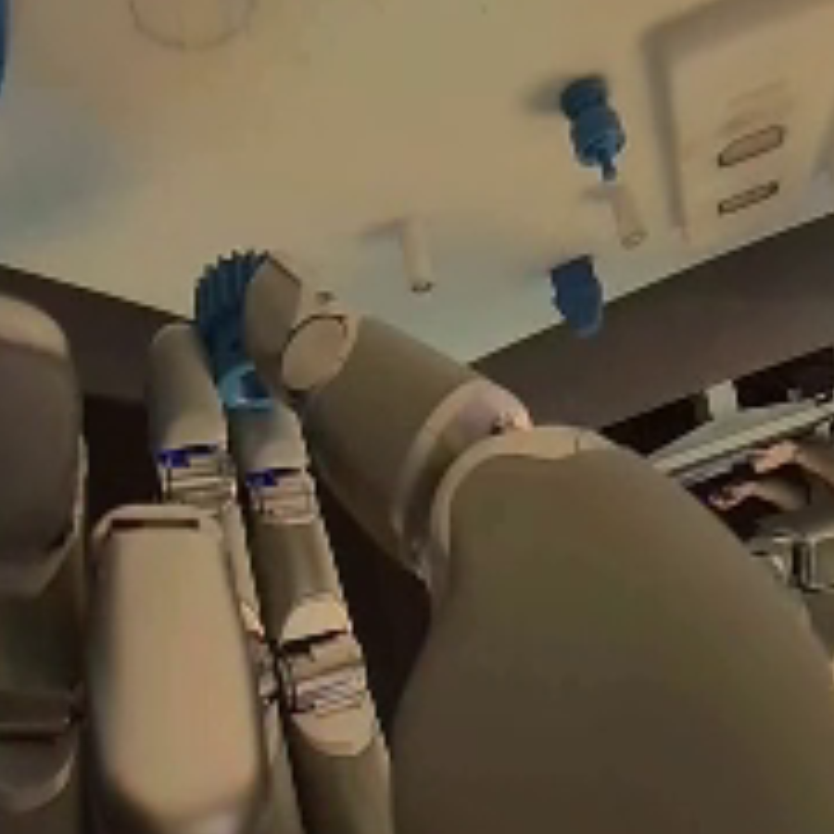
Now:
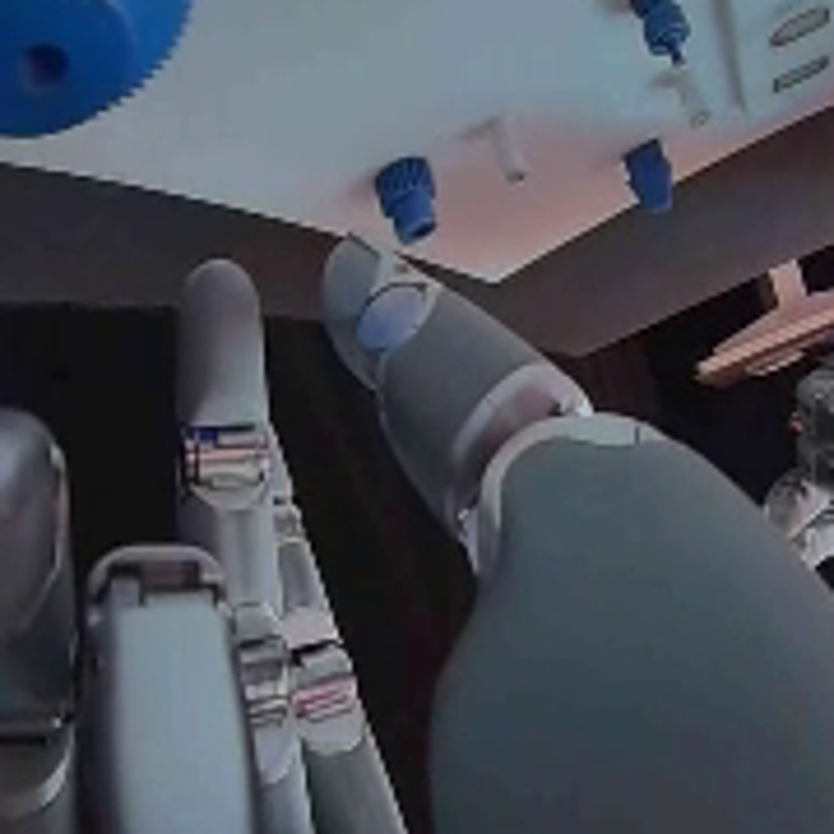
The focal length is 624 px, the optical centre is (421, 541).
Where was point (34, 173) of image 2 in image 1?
out of view
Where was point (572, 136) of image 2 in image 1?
[489, 247]
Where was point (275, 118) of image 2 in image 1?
[139, 201]
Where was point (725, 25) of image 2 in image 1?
[666, 137]
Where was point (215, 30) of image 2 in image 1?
[56, 94]
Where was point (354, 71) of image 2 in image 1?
[229, 155]
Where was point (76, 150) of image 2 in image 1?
out of view
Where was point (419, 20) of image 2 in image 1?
[304, 102]
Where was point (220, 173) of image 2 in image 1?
[81, 256]
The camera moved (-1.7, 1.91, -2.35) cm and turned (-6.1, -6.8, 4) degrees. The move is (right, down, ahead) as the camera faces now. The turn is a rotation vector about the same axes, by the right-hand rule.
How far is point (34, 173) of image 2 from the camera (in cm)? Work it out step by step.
In image 1: out of view, so can't triangulate
Estimated depth ≈ 13.9 cm
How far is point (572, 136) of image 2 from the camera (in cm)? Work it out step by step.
In image 1: (489, 247)
Lens distortion: too large to triangulate
Estimated depth ≈ 22.6 cm
